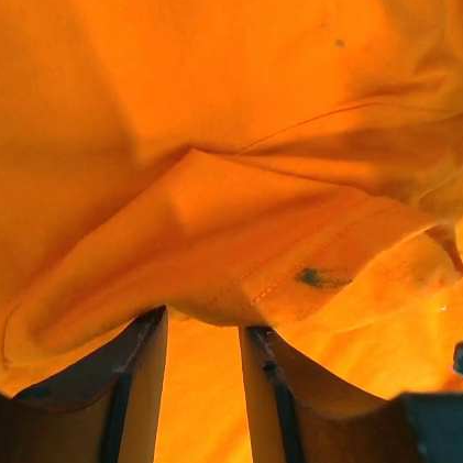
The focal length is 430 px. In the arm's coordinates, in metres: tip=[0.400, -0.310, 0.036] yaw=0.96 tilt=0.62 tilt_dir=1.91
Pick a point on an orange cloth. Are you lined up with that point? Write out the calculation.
Orange cloth: at (78, 163)
Spot straight below the gripper: (191, 305)
Error right in the image: about -0.035 m
Error up in the image: about 0.054 m
Image right, in the arm's axes = (cos(yaw), sin(yaw)) = (cos(0.96), sin(0.96)) = (0.574, 0.819)
Image up, in the arm's axes = (-sin(yaw), cos(yaw)) = (-0.819, 0.574)
Move = error right * image right + error up * image up = -0.035 * (0.574, 0.819) + 0.054 * (-0.819, 0.574) = (-0.064, 0.002) m
Target = tip + move = (0.400, -0.310) + (-0.064, 0.002) = (0.336, -0.308) m
Distance to move = sqrt((-0.064)^2 + 0.002^2) = 0.064 m
Lined up (within 0.02 m)? 0.064 >= 0.02, so no
